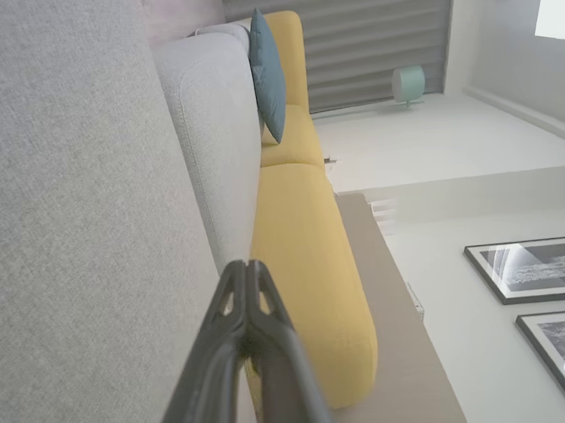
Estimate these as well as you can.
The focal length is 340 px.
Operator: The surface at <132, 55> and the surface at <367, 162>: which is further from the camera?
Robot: The surface at <367, 162>
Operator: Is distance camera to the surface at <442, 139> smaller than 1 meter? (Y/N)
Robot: N
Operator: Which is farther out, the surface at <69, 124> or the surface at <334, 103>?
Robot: The surface at <334, 103>
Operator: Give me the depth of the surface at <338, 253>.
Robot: 1.10 meters
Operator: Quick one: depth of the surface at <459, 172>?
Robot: 2.14 meters
